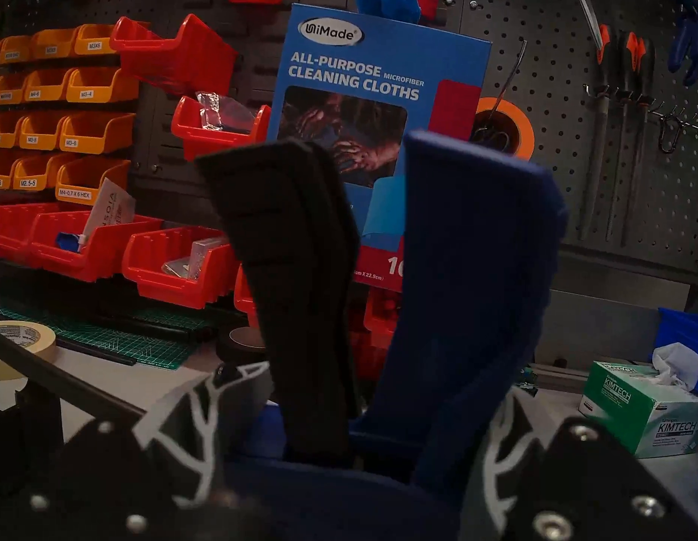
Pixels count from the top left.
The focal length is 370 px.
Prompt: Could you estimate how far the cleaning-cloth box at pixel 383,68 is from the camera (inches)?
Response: 12 inches.

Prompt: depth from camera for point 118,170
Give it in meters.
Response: 0.53 meters.

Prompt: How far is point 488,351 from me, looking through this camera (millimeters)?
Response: 85 millimeters.

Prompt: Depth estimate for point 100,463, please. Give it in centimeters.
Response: 6 centimeters.

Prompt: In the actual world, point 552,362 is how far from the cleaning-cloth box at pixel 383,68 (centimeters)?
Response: 50 centimeters.

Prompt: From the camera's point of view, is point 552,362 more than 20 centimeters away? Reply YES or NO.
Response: YES.

